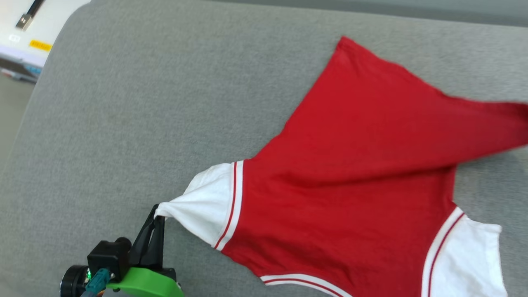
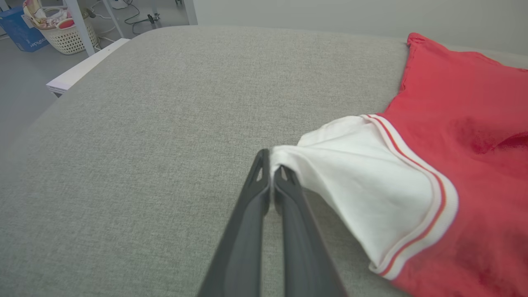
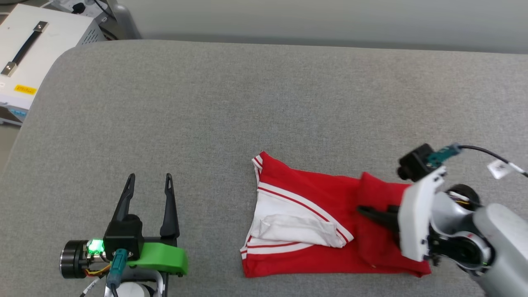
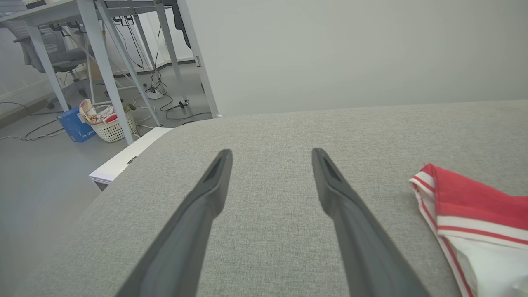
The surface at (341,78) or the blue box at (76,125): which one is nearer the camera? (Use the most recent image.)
the surface at (341,78)
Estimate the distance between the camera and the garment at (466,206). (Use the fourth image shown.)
17.1cm
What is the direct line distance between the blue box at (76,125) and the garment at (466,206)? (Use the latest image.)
186.8cm
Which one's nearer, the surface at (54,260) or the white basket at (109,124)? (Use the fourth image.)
the surface at (54,260)
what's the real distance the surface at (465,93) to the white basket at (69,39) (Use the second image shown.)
159.8cm
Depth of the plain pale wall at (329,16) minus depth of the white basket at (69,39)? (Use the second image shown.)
-46.1cm
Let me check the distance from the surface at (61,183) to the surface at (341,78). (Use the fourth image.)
147.8cm
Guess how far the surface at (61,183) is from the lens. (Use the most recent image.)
105.2cm
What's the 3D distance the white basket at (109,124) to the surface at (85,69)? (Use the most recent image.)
143.9cm
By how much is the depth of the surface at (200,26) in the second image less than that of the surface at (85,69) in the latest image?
168.2cm
